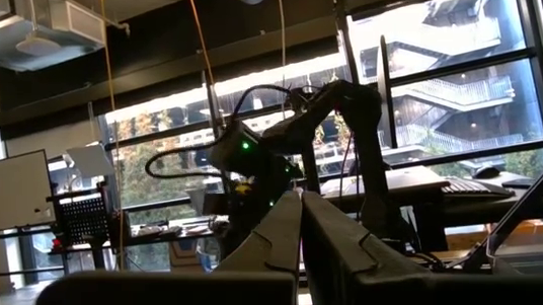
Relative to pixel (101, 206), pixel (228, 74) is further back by 1.0 m.
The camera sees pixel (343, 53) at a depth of 3.0 m.
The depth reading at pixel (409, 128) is 3.1 m.
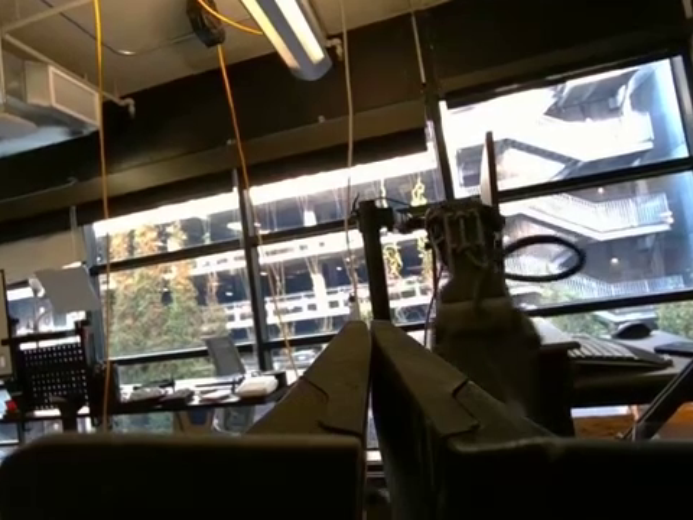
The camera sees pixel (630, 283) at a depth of 3.0 m.
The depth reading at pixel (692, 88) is 3.0 m.
